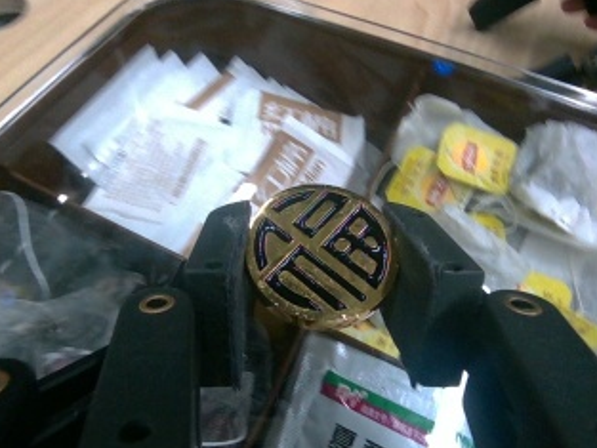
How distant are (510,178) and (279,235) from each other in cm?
12.3

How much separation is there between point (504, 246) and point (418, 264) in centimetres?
6.9

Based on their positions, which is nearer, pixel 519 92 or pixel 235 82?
pixel 519 92

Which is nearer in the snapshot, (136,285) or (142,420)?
(142,420)

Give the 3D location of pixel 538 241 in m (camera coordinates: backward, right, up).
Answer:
(-0.162, 0.091, -0.007)

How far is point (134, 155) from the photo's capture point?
174mm

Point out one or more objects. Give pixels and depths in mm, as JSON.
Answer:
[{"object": "round gold-and-black disc", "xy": [321, 244], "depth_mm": 92}]

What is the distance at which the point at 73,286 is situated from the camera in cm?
13.4

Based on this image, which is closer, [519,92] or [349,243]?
[349,243]

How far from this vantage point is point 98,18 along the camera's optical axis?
274 millimetres

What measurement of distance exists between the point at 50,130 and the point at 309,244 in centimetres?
12.6

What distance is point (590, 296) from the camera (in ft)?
0.495

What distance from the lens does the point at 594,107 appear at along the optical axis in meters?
0.168

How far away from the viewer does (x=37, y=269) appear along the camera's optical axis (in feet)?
0.438

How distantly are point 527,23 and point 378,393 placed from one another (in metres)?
0.304

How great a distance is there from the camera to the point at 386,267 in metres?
0.091

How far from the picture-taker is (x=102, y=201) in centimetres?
16.2

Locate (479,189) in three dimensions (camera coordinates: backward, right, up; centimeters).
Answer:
(-17.2, 7.3, 1.4)
